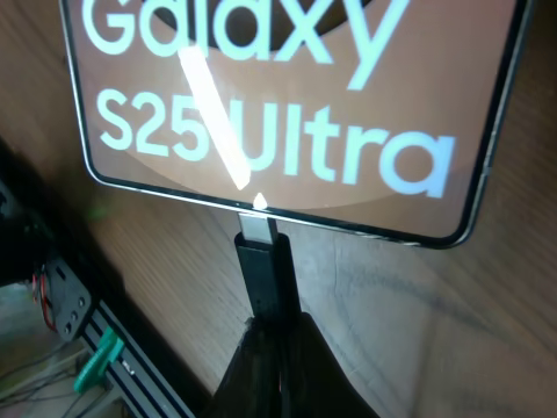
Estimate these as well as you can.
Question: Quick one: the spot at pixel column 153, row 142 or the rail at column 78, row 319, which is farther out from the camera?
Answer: rail at column 78, row 319

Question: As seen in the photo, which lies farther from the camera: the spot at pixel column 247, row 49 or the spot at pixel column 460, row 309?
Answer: spot at pixel column 460, row 309

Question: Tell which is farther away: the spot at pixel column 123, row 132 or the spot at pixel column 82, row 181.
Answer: spot at pixel column 82, row 181

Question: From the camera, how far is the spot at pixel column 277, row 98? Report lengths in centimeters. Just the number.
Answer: 6.6

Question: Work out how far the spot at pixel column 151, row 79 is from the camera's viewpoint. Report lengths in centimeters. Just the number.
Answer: 7.2

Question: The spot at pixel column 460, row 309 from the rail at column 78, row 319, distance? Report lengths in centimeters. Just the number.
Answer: 31.5

